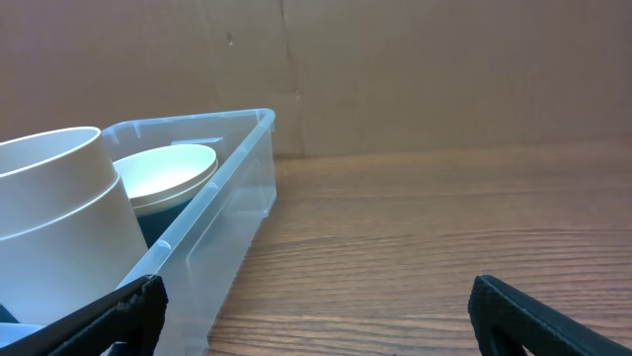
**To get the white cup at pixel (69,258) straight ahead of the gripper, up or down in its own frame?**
Down.

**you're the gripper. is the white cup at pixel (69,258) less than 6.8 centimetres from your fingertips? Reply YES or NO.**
NO.

